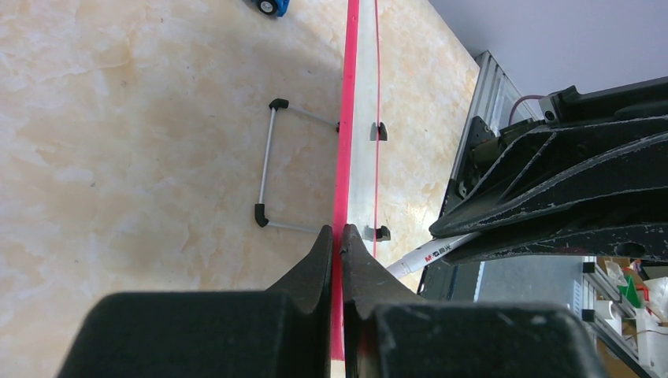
How far is the spot at pixel (x=469, y=40) beyond the spot at pixel (x=58, y=201) as seen from the camera (mm)? Return JSON.
Answer:
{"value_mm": 523}
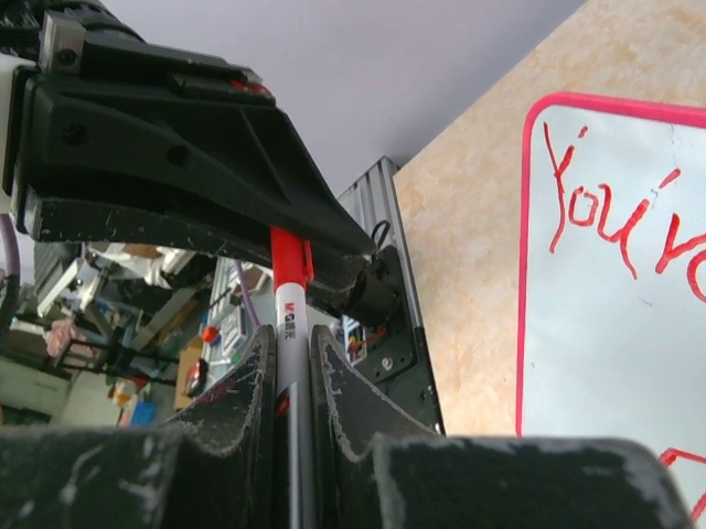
How far is the spot at pixel (x=143, y=403) beyond the spot at pixel (x=514, y=463) as seen from the camera (mm)? Return JSON.
Answer:
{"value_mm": 3493}
